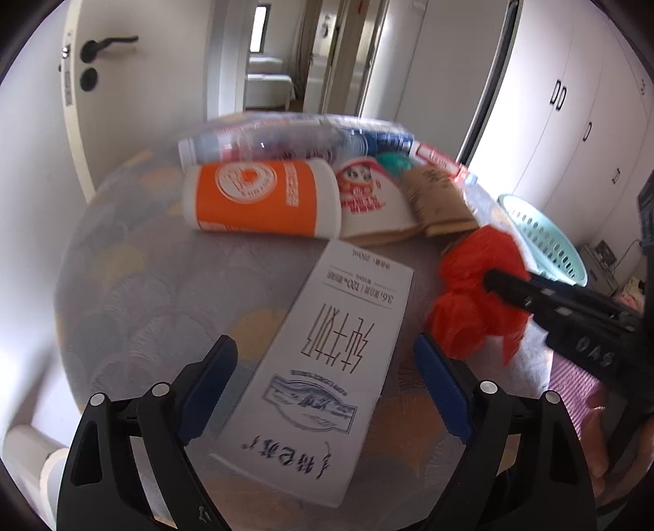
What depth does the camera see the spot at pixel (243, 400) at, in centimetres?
Approx. 8.7 centimetres
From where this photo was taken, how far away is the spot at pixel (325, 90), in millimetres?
Approx. 2025 millimetres
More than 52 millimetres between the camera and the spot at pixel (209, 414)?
Yes
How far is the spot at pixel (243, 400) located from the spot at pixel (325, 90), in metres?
Approx. 2.671 metres
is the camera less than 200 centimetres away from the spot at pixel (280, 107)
No
